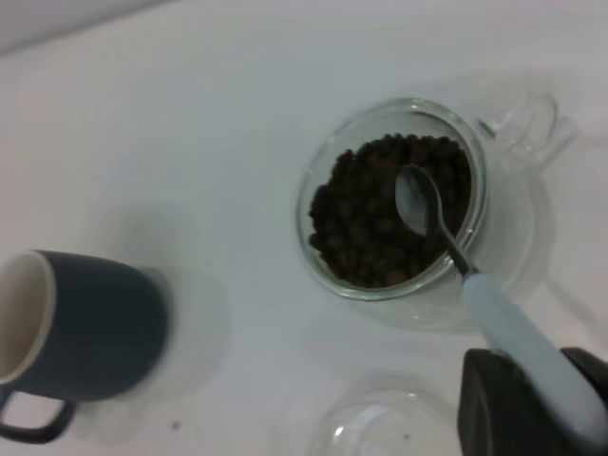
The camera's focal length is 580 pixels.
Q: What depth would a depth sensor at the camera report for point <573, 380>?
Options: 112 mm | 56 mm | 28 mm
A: 112 mm
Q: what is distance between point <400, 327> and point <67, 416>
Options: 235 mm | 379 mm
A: 235 mm
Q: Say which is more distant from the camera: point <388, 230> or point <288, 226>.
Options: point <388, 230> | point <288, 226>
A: point <288, 226>
